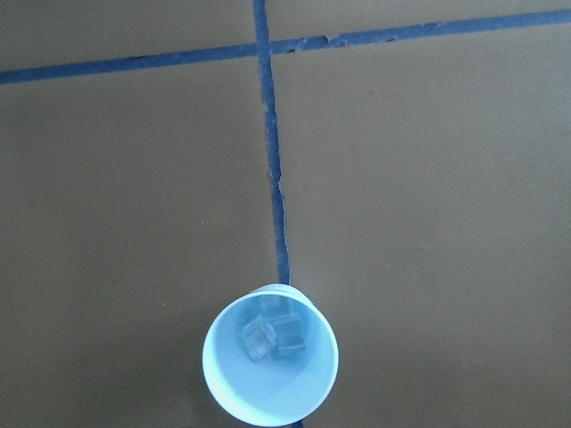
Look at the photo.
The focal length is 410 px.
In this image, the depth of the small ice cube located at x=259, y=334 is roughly 12.7 in.
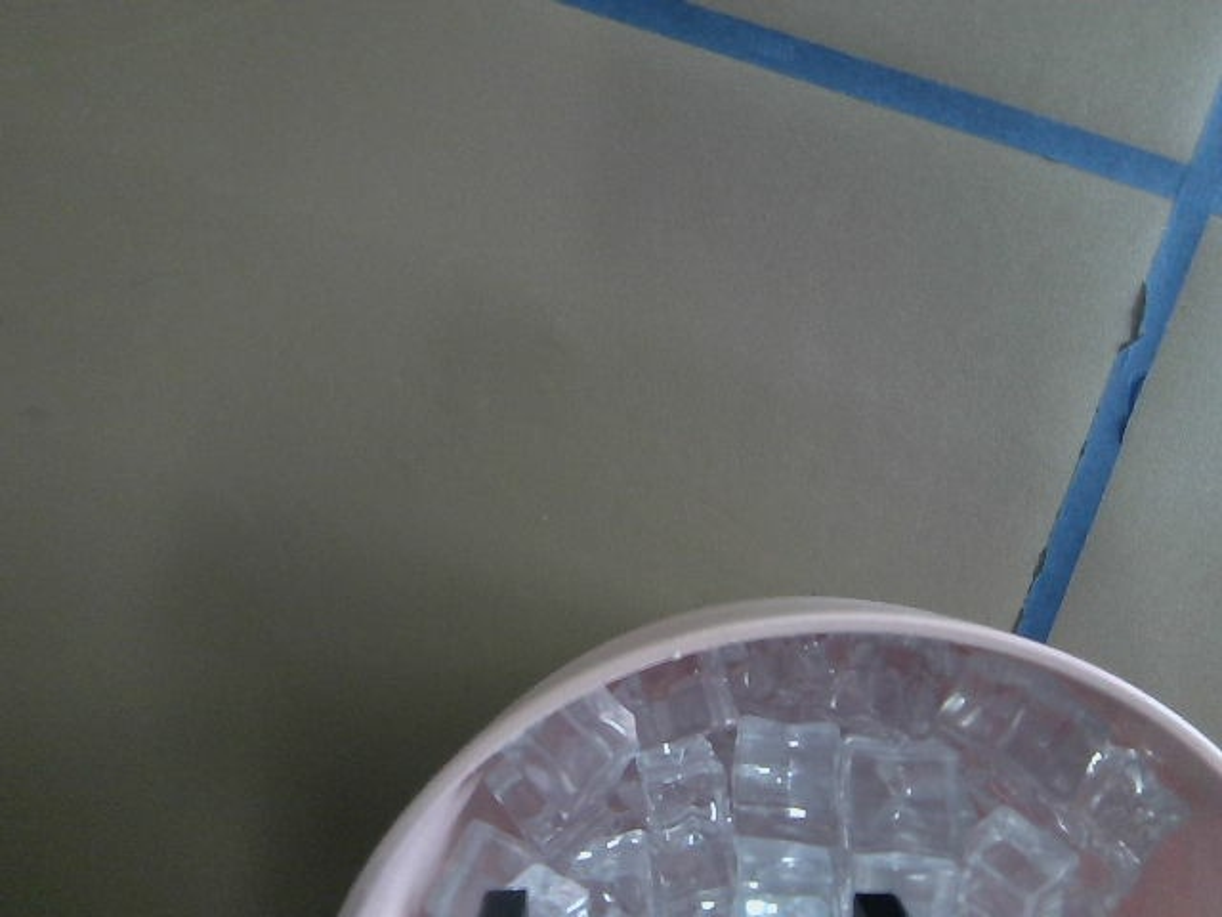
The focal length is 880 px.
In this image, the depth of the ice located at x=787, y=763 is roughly 7.9 in.
